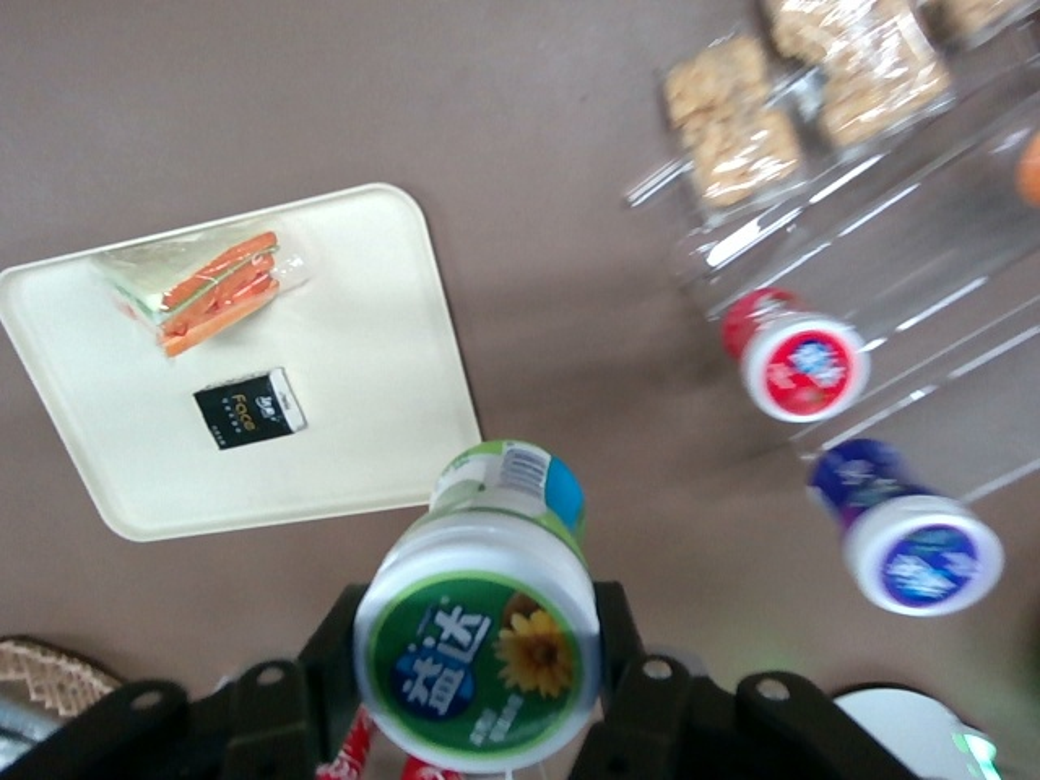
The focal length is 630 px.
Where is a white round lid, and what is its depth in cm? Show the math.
Position in the image: (922, 556)
Opposite edges: (923, 496), (923, 615)
Span in the image = 615 - 496 = 119 px
True span ≈ 5.4 cm
Depth = focal length · true span / span in the image = 630 · 5.4 / 119 = 28.6 cm
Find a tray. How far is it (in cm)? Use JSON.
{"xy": [363, 340], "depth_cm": 50.6}
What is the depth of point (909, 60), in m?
0.36
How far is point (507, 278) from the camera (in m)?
0.48
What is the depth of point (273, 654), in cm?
64.1
